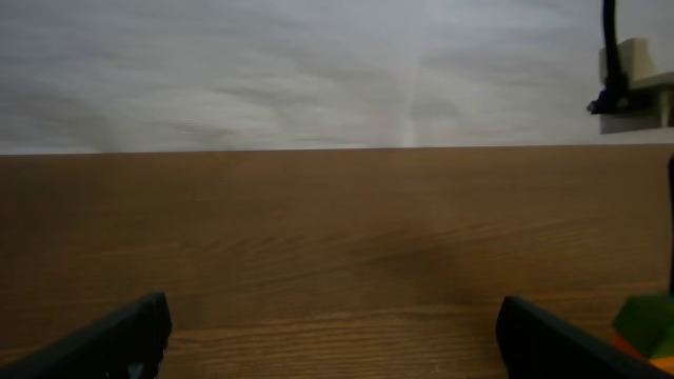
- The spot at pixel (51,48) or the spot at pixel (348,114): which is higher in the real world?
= spot at pixel (51,48)
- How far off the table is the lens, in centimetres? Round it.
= 26
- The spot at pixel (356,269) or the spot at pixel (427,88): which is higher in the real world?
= spot at pixel (427,88)
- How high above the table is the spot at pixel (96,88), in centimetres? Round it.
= 11
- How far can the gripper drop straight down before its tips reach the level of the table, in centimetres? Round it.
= 18
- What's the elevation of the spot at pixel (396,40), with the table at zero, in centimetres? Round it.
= 20
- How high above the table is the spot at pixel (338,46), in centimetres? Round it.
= 19
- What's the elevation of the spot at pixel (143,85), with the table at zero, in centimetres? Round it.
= 12
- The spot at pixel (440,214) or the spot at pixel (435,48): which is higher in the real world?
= spot at pixel (435,48)
